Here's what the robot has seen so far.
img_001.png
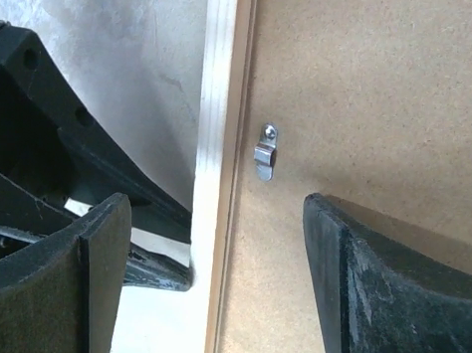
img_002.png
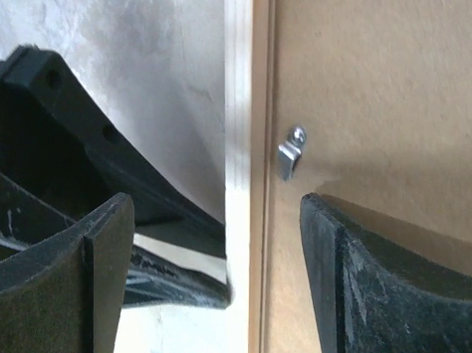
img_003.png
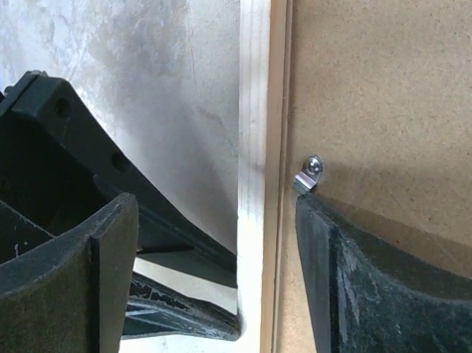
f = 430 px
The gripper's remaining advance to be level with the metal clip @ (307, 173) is 0.3 inches.
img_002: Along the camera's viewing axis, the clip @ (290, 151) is 6.0 inches out.
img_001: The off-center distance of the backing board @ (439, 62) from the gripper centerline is 2.4 inches to the right.
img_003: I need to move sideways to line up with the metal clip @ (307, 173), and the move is 1.2 inches to the right.
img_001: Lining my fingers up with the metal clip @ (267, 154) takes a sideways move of 0.7 inches to the right.
